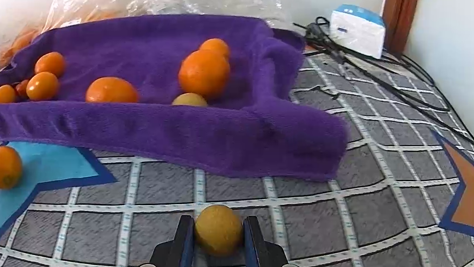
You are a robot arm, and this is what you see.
### For the orange at (204, 74), the stationary target, which direction must the blue star at (49, 166) be moved horizontally in the image?
right

### Which horizontal direction does the purple towel at (250, 132) take toward the blue star at (49, 166) in this image, right or left?
left

### Would a finger opening of 10 mm be too small for the small yellow fruit at (219, 228)? Answer yes or no.
yes

### If a person carried the small yellow fruit at (219, 228) to the blue star at (49, 166), would they be moving it farther from the camera or closer to the camera?
farther

### Moving the small yellow fruit at (219, 228) horizontally to reach the blue star at (49, 166): right or left?
left

